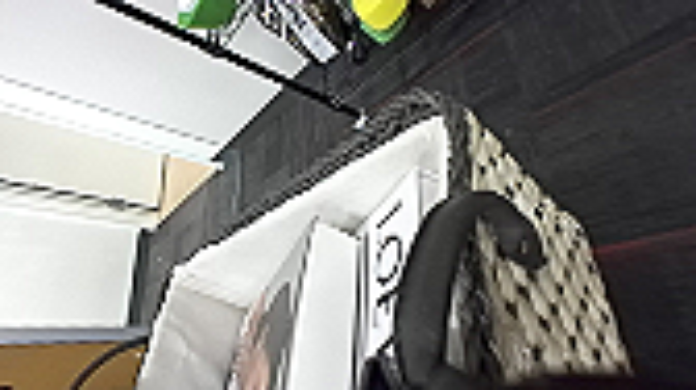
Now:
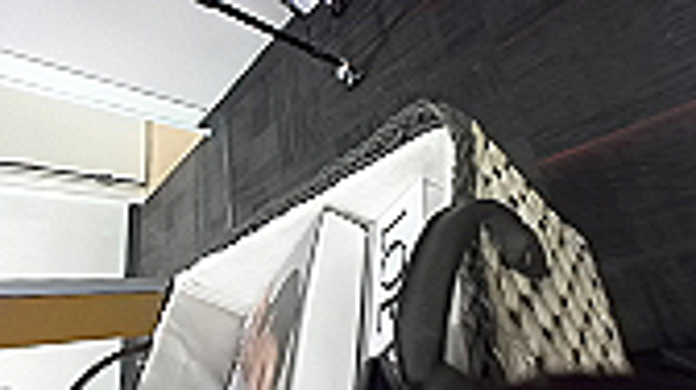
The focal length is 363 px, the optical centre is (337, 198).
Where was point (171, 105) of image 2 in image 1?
[180, 138]
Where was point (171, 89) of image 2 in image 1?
[181, 122]
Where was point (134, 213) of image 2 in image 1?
[142, 240]
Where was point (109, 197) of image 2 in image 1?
[118, 221]
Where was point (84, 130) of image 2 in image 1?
[101, 154]
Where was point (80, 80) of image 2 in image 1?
[89, 112]
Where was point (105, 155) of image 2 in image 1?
[114, 180]
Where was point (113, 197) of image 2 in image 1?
[123, 221]
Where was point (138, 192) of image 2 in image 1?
[150, 218]
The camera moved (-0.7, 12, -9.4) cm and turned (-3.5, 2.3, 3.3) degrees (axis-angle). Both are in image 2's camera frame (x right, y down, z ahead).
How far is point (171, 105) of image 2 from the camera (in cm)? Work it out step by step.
In image 1: (180, 138)
Lens distortion: small
Without the rotation = (180, 138) rotated by (3.5, -2.3, -3.3) degrees = (156, 124)
Shift in y = 124 − 105 = 19 px
Pixels from centre = 124 − 198 = -74 px
Depth = (focal length × move down − pixels from centre × move ahead) / shift = (363 × 12 − (-74) × (-9.4)) / 19 = (4356 − 695.6) / 19 = 3660.4 / 19 = 192.7 cm
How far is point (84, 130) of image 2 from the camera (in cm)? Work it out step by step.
In image 1: (101, 154)
Lens distortion: small
Without the rotation = (101, 154) rotated by (3.5, -2.3, -3.3) degrees = (75, 144)
Shift in y = 144 − 130 = 14 px
Pixels from centre = 144 − 198 = -54 px
Depth = (focal length × move down − pixels from centre × move ahead) / shift = (363 × 12 − (-54) × (-9.4)) / 14 = (4356 − 507.6) / 14 = 3848.4 / 14 = 274.9 cm
